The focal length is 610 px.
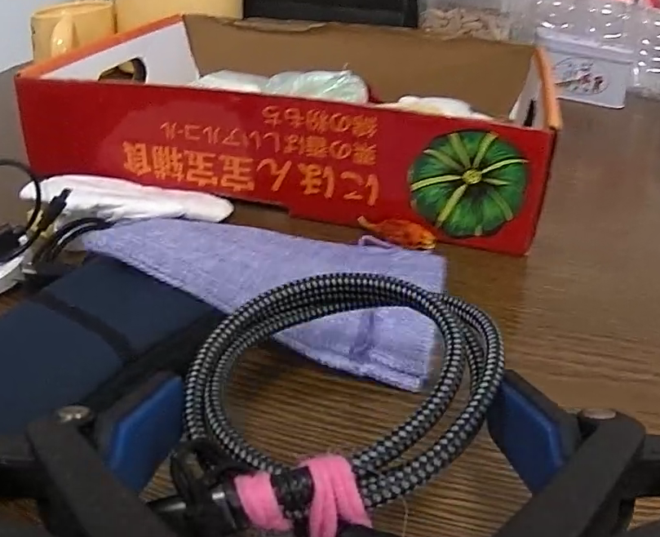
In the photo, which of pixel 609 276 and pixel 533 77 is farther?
pixel 533 77

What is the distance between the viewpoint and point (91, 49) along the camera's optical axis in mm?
407

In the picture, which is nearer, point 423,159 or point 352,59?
point 423,159

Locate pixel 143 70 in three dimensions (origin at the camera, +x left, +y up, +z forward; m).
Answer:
(0.156, 0.163, 0.469)

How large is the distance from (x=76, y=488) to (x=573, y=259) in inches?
11.47

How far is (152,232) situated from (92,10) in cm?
43.4

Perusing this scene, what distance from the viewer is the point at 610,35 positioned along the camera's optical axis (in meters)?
0.60

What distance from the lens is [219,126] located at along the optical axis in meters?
0.31

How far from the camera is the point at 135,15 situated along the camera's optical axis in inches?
22.05

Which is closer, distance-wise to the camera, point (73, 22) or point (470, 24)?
point (73, 22)

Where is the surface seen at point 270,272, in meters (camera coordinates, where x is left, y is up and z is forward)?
(0.022, -0.002, 0.227)

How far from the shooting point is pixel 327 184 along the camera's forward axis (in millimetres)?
316

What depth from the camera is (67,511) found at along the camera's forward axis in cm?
6.9

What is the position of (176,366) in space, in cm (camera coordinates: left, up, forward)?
(5.4, -3.5, 20.8)

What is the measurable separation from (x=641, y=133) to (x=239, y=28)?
1.262 ft

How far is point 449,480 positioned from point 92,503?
0.14 meters

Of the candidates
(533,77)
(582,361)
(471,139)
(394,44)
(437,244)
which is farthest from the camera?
(394,44)

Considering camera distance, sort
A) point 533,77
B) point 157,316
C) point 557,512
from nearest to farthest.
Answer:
point 557,512
point 157,316
point 533,77

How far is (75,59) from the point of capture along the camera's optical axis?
0.39 m

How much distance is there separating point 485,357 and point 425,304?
0.02 meters

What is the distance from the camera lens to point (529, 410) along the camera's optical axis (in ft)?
0.37

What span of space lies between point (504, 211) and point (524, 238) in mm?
19

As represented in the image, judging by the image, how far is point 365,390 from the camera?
0.732 feet
